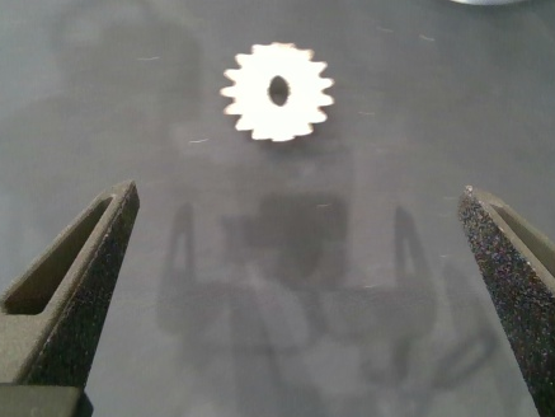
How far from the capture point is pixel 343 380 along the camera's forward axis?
0.20m

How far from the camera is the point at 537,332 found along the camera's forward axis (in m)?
0.09

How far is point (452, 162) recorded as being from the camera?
20.5cm

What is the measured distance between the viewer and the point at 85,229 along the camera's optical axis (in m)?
0.10

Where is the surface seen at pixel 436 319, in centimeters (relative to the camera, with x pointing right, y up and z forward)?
(7.8, -5.5, 20.5)

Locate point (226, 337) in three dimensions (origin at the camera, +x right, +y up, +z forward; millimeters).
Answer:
(-25, -63, 200)

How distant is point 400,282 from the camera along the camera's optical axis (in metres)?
0.20

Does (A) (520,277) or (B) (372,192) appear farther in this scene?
(B) (372,192)

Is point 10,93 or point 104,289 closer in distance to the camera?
point 104,289

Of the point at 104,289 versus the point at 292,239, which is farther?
the point at 292,239

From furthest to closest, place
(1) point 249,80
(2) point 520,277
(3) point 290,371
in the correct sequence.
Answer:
(3) point 290,371, (1) point 249,80, (2) point 520,277

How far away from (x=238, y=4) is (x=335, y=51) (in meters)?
0.05

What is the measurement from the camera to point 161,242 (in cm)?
19.9

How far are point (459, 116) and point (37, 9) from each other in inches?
8.42

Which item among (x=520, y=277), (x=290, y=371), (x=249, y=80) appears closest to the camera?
(x=520, y=277)

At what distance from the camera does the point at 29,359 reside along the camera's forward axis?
67 mm

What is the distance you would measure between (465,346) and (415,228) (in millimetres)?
63

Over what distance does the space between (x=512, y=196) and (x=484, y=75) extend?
61 millimetres

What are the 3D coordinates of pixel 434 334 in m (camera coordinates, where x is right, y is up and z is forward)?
(0.077, -0.062, 0.205)

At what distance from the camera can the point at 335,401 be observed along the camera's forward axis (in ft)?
0.67

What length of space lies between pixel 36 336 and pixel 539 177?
0.733 ft

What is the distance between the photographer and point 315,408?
0.663 ft

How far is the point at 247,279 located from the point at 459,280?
10.4 cm
